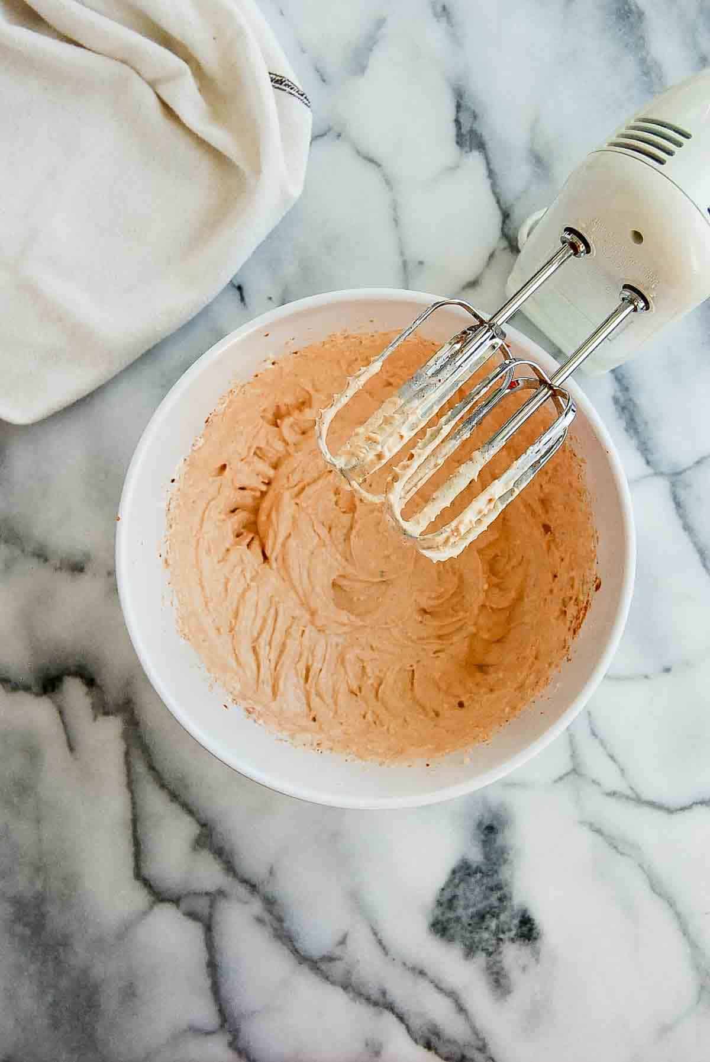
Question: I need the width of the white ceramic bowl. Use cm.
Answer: About 23.8 centimeters.

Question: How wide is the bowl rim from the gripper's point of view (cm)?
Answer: About 23.5 centimeters across.

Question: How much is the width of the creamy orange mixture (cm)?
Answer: It's about 21.0 centimeters across.

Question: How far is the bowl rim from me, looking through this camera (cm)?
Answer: It's about 57.7 centimeters away.

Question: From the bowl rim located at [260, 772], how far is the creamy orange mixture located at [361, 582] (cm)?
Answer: About 12.3 centimeters apart.

